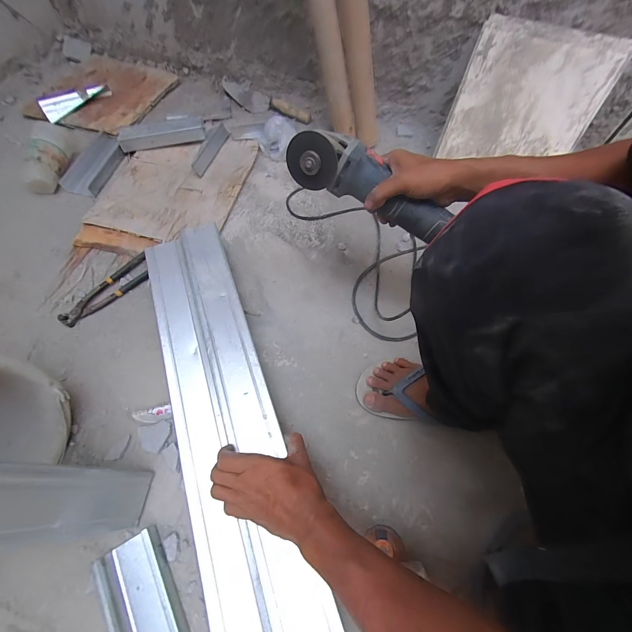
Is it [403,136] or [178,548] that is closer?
[178,548]

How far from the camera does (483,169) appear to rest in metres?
0.37

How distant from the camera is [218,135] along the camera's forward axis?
0.83 meters

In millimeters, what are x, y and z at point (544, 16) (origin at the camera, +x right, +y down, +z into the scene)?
(493, -645, 644)

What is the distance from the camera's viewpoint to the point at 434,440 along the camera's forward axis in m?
0.52

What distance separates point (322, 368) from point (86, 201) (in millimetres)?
705

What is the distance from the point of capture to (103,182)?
758 mm

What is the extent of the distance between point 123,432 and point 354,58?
109.3 cm

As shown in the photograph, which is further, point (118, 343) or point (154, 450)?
point (118, 343)

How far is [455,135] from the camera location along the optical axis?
78.4 centimetres

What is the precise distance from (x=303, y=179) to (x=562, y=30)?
29.48 inches

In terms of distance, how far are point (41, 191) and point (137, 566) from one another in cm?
82.6

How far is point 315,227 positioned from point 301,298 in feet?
0.67

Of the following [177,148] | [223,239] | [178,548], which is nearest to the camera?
[178,548]

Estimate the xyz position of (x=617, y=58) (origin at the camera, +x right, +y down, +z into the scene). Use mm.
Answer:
(659, -563, 653)

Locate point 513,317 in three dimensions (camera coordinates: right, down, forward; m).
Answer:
(0.105, 0.001, 0.159)

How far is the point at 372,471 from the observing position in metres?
0.50

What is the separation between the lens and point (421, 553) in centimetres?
47.4

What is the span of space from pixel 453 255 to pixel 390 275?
0.49m

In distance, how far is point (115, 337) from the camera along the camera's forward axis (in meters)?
0.58

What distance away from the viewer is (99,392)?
533 millimetres

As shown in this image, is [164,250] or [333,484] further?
[164,250]

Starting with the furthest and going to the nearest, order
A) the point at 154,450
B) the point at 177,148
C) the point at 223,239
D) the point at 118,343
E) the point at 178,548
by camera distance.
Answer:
the point at 177,148 → the point at 223,239 → the point at 118,343 → the point at 154,450 → the point at 178,548
